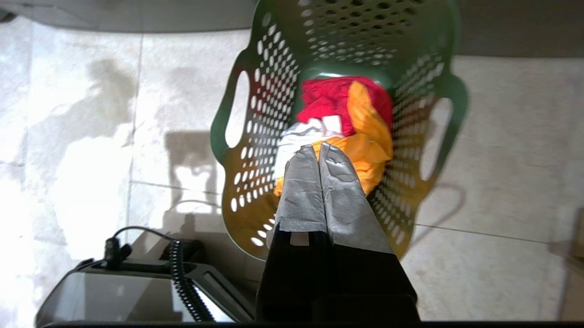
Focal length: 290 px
Can you tell how far point (x=289, y=63) is from the camera (cm)? Digits only.

57.4

Give me the depth of point (x=551, y=236). Report lengths in cm. Digits only.

62.6

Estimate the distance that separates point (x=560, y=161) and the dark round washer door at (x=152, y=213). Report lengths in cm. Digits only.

Not in view.

Point to the basket, then give the depth in cm.

(x=255, y=181), 52.0 cm

